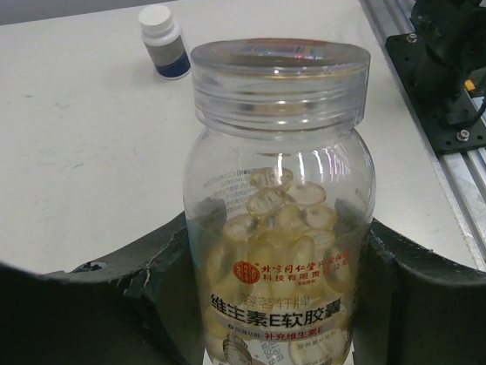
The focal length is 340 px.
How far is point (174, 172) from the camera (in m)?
0.400
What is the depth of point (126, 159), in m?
0.411
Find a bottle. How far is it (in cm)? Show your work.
Location: (161, 31)
Opposite edges: (154, 5), (173, 78)
Size in pixels = √((173 - 154)² + (78 - 5)²) = 75 px
Real size ≈ 9.3 cm
Distance = focal length × real size / size in pixels = 340 × 9.3 / 75 = 42.2 cm
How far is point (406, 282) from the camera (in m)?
0.067
